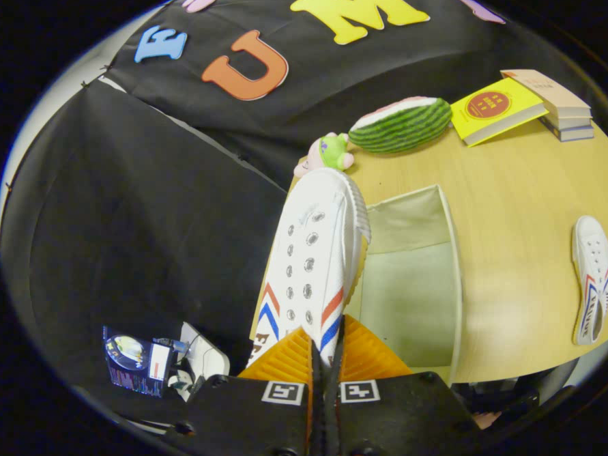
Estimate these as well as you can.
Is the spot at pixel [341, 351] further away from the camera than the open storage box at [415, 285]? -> No
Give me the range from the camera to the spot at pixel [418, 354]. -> Roughly 29 centimetres
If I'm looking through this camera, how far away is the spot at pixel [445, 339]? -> Roughly 27 centimetres
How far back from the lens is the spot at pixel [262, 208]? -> Roughly 115 centimetres
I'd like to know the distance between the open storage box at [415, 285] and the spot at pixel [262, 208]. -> Roughly 92 centimetres
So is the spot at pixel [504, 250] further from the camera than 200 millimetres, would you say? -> Yes
